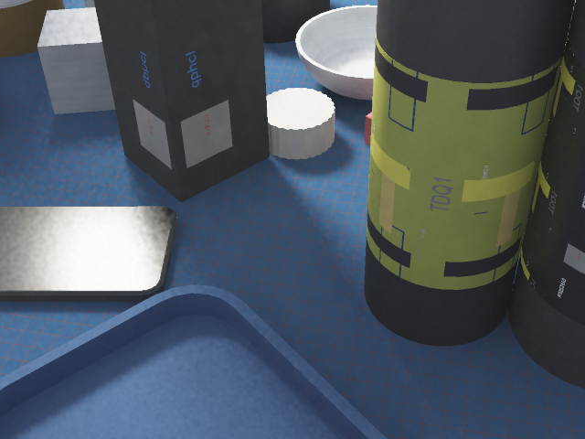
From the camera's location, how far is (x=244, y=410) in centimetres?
36.9

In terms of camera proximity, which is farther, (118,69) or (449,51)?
(118,69)

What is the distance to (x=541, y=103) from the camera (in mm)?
318

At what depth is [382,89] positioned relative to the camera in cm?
33.1

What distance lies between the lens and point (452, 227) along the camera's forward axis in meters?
0.347

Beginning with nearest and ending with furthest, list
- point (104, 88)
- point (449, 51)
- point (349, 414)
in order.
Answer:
point (449, 51), point (349, 414), point (104, 88)

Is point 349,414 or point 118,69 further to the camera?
point 118,69

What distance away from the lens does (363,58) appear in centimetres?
60.7

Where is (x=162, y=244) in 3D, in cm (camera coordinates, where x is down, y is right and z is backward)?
(1.4, -7.2, -44.8)

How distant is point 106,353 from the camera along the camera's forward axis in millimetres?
394

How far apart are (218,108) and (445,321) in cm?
18.2

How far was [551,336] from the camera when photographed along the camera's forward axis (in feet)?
1.218

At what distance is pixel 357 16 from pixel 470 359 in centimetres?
31.2

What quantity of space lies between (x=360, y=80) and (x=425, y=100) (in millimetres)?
222

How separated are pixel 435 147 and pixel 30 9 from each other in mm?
410

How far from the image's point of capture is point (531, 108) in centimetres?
31.5

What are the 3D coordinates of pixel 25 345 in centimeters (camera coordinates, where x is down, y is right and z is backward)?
(6.3, -13.4, -40.6)
